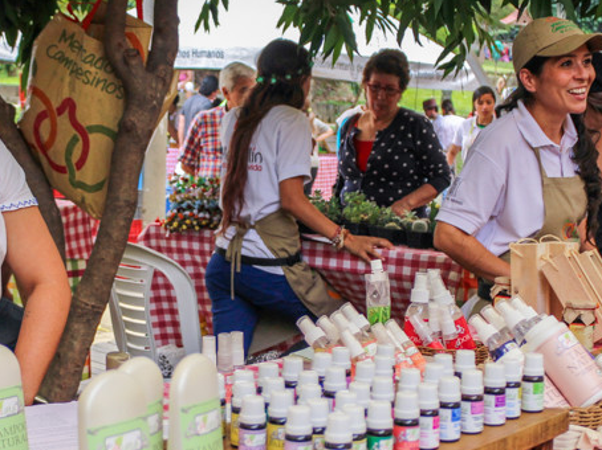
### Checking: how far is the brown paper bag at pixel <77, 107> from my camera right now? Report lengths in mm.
I'd estimate 2277 mm.

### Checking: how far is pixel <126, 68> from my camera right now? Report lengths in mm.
I'd estimate 2239 mm.

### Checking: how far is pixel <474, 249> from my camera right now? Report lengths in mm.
I'd estimate 2567 mm.

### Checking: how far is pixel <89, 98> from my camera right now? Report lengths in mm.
I'd estimate 2269 mm.

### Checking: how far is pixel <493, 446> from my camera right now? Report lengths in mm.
I'd estimate 1393 mm.

